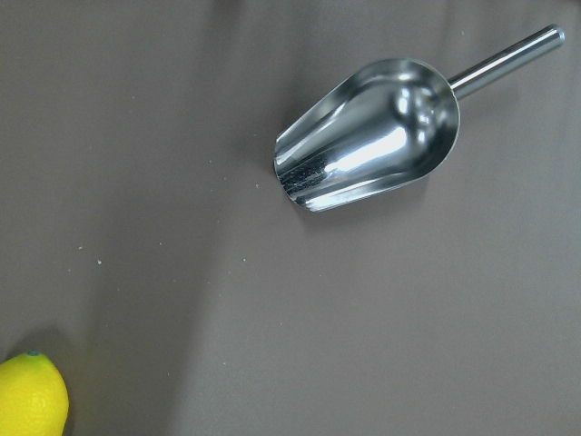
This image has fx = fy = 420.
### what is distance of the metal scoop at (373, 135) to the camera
13.5 inches, roughly.

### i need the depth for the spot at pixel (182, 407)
The camera is 13.7 inches from the spot at pixel (182, 407).

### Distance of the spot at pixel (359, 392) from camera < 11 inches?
no

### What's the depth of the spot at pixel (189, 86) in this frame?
That's 13.9 inches.

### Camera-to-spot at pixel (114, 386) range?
Its depth is about 13.6 inches.

